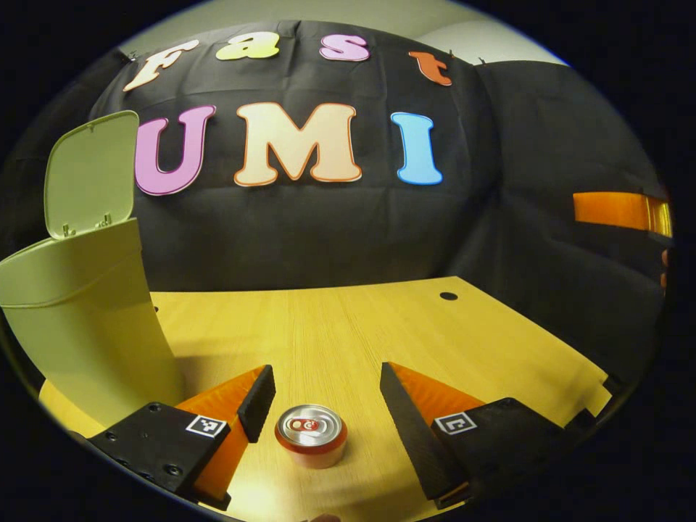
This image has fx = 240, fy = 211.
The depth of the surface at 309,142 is 0.542 metres.
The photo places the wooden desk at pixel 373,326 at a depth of 0.472 metres.
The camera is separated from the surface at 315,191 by 0.588 metres.
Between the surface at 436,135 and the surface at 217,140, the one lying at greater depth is the surface at 436,135.
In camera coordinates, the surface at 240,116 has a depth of 0.463 metres.
